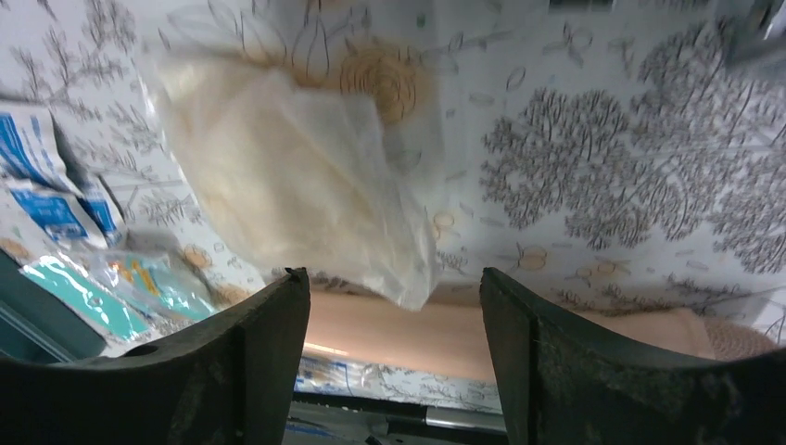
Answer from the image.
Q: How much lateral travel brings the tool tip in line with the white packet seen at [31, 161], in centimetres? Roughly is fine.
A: Left: 17 centimetres.
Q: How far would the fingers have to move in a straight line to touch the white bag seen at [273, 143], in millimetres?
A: 63 millimetres.
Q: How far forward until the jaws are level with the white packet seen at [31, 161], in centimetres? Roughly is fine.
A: 6 centimetres.
